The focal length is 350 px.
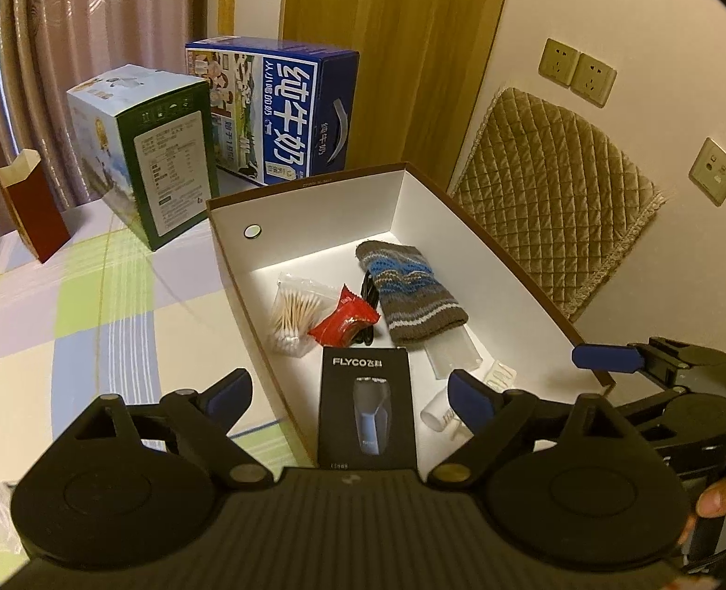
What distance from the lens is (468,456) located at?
67 millimetres

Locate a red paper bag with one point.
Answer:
(31, 208)

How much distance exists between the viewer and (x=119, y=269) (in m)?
0.375

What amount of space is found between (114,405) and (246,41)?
0.524 meters

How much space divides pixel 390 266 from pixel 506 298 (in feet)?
0.420

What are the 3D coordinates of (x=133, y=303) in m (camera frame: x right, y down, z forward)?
(-0.272, 0.011, 0.347)

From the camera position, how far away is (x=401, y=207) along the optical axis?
1.451 ft

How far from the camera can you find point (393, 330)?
331 mm

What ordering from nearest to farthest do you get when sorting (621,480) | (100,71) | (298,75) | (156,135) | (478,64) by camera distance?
(621,480)
(156,135)
(298,75)
(478,64)
(100,71)

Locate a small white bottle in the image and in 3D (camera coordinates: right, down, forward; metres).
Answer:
(439, 413), at (0.072, 0.110, 0.306)

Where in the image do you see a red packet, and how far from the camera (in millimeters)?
[344, 322], 328 millimeters

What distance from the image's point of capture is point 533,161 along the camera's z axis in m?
0.607

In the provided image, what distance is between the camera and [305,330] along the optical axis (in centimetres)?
34.6

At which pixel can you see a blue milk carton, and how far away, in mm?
[290,115], 396 mm

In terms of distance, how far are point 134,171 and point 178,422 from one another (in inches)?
14.03

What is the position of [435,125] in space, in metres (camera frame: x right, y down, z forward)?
(0.171, -0.394, 0.731)

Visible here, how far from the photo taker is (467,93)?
700 mm

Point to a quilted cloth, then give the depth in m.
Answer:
[560,203], 0.583 m

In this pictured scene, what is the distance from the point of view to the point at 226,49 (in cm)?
36.8

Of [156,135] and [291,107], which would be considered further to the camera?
[291,107]

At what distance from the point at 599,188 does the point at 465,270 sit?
376mm

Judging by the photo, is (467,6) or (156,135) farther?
(467,6)

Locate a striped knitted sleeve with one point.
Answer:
(411,292)
